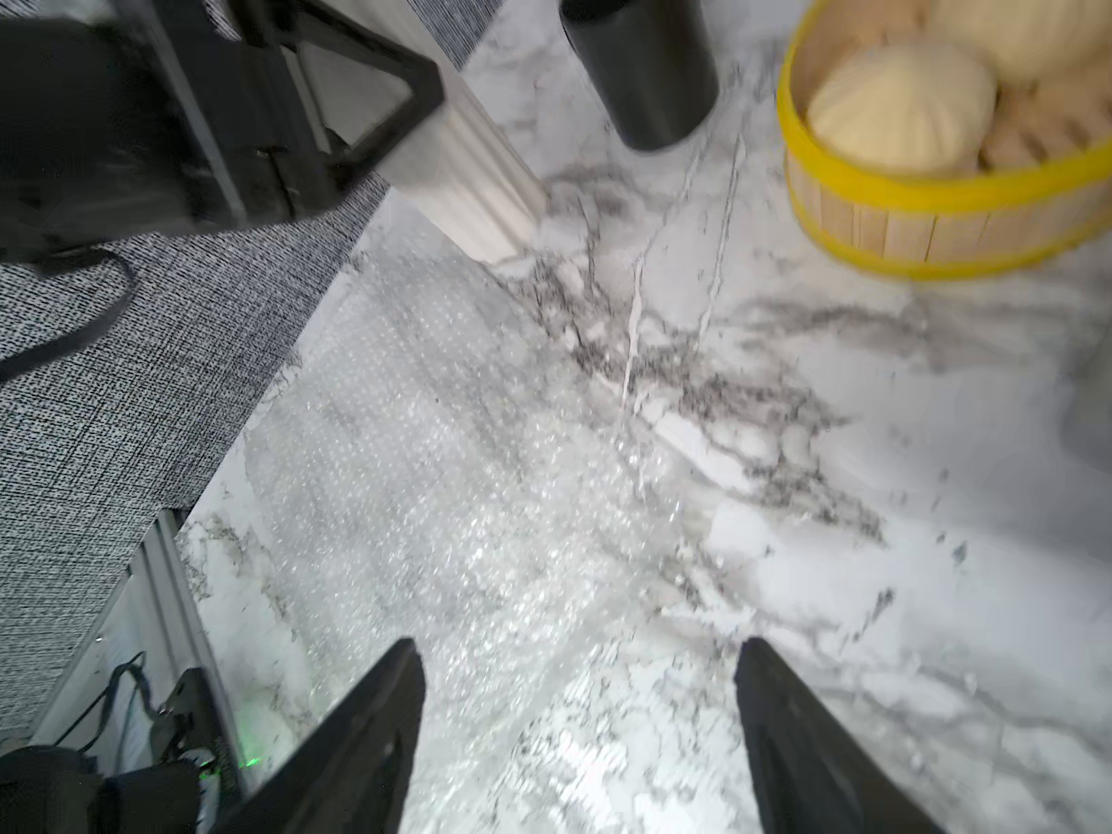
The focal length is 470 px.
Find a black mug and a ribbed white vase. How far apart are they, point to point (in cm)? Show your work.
Black mug: at (641, 71), depth: about 30.4 cm
Ribbed white vase: at (477, 195), depth: about 23.0 cm
Gap across the image: about 14.0 cm
Depth gap = 30.4 - 23.0 = 7.4 cm
Straight-line distance = sqrt(gap across the image^2 + depth gap^2) = sqrt(14.0^2 + 7.4^2) = 15.8 cm
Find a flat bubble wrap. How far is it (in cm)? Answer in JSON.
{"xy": [450, 491], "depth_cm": 35.4}
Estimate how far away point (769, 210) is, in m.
0.305
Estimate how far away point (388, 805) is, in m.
0.082
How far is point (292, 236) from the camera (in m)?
0.528
